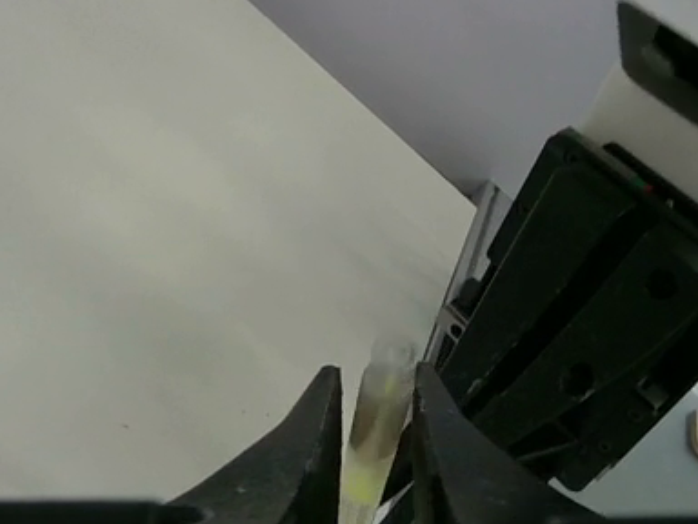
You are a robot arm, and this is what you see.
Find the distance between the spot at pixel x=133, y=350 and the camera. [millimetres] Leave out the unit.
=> 436
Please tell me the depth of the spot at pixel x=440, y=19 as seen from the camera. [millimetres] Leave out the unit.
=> 779
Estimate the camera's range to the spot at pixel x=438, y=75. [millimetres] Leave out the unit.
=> 813
